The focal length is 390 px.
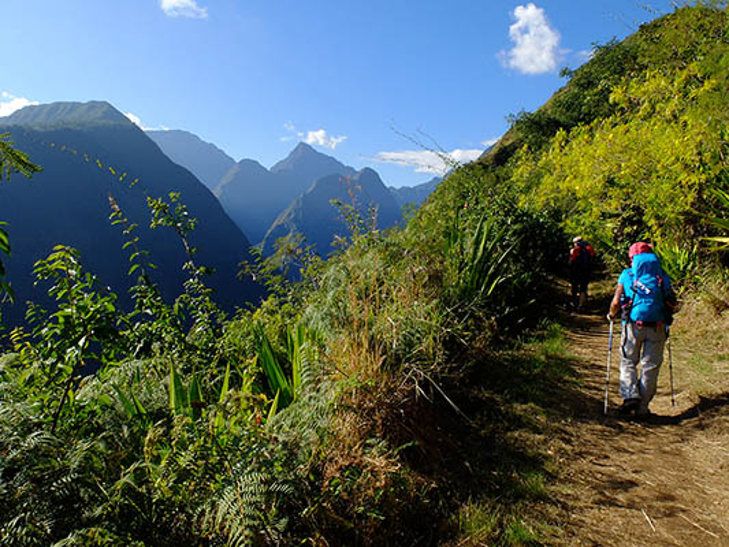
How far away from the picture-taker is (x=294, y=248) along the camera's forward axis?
5400 mm

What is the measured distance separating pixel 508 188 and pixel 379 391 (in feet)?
27.5

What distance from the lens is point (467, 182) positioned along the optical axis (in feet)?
27.6

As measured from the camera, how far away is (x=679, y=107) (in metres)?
6.64

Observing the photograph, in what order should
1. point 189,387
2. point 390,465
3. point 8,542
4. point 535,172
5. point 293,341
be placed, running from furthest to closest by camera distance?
point 535,172, point 293,341, point 189,387, point 390,465, point 8,542

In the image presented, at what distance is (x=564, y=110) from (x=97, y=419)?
129 feet

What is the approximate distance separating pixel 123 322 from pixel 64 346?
813mm

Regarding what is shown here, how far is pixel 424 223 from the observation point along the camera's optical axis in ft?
18.3

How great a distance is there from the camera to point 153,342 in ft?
11.2

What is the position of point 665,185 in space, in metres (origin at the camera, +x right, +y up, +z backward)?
(4.77, 1.40, -6.17)

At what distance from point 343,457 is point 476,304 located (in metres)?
2.94

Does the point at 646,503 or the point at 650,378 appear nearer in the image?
the point at 646,503

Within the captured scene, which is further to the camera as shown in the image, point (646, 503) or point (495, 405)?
point (495, 405)

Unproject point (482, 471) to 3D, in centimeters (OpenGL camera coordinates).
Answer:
(86, -144, -284)

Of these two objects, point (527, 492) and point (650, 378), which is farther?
point (650, 378)

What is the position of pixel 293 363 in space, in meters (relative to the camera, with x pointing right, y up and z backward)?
(-0.58, -0.74, -3.22)

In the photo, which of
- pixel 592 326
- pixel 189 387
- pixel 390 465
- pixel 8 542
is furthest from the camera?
pixel 592 326

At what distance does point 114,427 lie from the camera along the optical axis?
2176mm

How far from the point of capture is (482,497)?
2582 millimetres

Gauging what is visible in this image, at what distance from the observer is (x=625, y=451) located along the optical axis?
323 centimetres

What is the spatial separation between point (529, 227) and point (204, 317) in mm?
7313

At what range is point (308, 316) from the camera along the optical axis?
3.70 meters

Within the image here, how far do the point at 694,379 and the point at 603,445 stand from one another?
2073 millimetres
